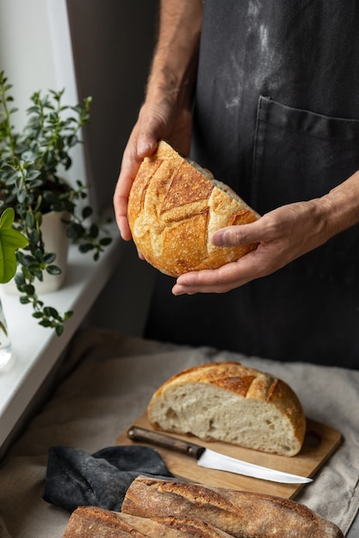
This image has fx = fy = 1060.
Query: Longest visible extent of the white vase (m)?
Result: 0.12m
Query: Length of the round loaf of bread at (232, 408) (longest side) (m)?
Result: 0.20m
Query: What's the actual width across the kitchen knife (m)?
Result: 0.02m
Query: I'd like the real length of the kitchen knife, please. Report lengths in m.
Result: 0.25m
